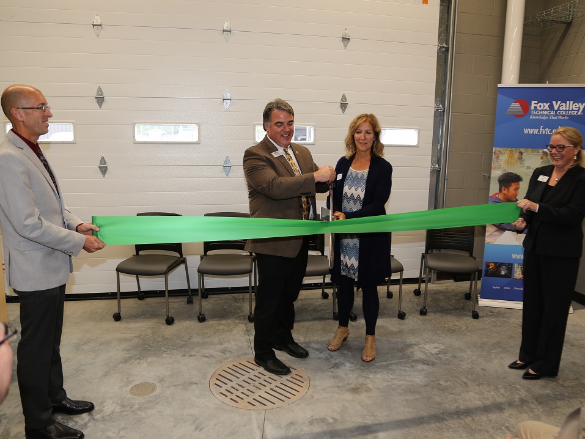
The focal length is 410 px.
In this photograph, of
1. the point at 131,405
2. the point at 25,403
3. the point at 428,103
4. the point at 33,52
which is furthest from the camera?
the point at 428,103

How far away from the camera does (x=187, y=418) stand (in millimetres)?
2737

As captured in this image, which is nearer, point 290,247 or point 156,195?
point 290,247

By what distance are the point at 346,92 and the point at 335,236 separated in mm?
2593

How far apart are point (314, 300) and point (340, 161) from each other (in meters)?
2.17

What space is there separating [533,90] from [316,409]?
13.8ft

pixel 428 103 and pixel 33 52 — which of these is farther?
pixel 428 103

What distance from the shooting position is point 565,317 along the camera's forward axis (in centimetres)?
311

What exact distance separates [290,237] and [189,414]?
138 centimetres

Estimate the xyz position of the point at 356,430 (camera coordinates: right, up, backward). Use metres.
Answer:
(0.40, -1.34, -2.62)

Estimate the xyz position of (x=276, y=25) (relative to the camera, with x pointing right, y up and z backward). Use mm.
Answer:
(-192, 2350, -5015)

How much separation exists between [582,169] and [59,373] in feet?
12.7

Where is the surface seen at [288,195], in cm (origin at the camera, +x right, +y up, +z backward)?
(-3, 17, -289)

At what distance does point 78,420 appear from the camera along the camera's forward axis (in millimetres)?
2716

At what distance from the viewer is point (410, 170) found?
5.63 meters

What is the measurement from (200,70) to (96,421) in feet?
12.5

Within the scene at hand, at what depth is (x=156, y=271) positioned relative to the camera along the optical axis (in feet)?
13.9

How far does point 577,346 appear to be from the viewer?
12.8ft

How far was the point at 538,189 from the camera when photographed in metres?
3.18

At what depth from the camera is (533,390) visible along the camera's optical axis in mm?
3110

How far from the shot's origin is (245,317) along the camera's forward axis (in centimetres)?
451

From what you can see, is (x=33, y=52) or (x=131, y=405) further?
(x=33, y=52)

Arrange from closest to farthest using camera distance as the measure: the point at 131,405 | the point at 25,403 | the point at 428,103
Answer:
the point at 25,403
the point at 131,405
the point at 428,103
